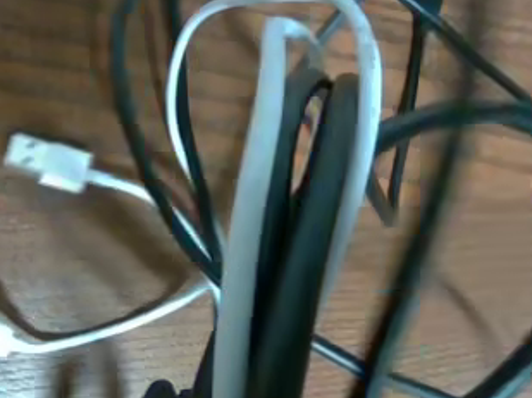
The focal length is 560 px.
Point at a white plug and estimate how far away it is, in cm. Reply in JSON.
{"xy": [55, 162], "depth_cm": 18.9}
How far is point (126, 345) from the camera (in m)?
0.200
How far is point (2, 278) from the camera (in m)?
0.184
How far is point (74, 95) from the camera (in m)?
0.192
